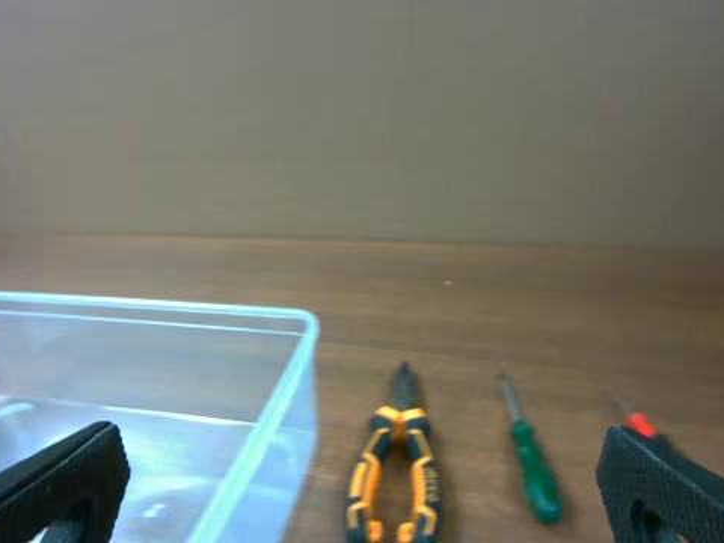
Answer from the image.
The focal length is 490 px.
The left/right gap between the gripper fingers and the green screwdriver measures 4 inches right.
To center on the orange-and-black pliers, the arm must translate right.
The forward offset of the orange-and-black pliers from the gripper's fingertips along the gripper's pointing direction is 7 inches.
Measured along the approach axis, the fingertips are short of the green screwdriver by 5 inches.
